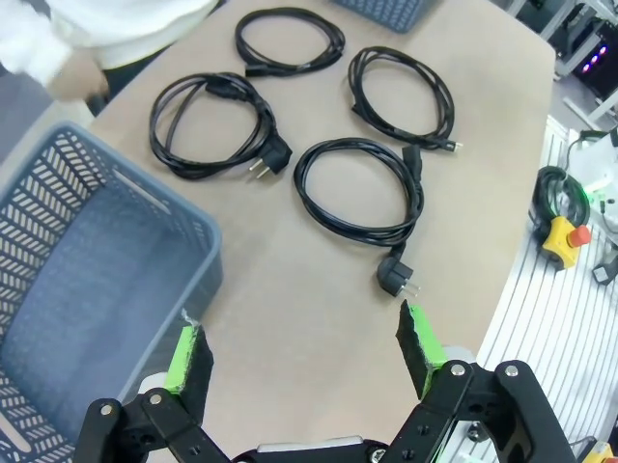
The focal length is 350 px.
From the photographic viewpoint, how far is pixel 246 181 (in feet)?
1.35

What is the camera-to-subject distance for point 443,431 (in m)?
0.07

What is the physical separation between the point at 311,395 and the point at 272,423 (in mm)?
52

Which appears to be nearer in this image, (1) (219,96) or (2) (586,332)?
(1) (219,96)

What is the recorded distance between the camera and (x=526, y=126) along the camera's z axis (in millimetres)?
507

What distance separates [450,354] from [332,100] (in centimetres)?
42.3

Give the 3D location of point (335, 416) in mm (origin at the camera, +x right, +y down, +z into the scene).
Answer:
(28, 194, 344)

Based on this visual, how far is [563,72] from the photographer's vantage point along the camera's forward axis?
159.4 cm

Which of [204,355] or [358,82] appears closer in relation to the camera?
[204,355]

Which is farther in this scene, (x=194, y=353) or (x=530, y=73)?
(x=530, y=73)

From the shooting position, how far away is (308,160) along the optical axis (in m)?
0.42

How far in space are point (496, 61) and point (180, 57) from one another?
56.9 centimetres

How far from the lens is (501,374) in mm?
89

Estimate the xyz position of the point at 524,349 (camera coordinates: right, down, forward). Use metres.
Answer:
(0.395, 0.208, 0.538)

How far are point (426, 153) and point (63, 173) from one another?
45.5cm

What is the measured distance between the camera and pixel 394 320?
1.258 ft

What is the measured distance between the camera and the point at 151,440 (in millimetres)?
87
